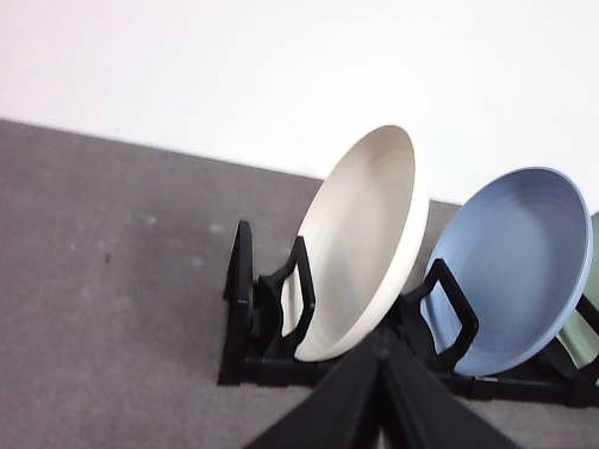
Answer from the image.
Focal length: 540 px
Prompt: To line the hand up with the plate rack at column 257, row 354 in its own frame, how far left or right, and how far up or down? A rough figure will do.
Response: You'd move 9 centimetres left and 15 centimetres down.

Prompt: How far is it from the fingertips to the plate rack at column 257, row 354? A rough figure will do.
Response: That's about 30 centimetres.

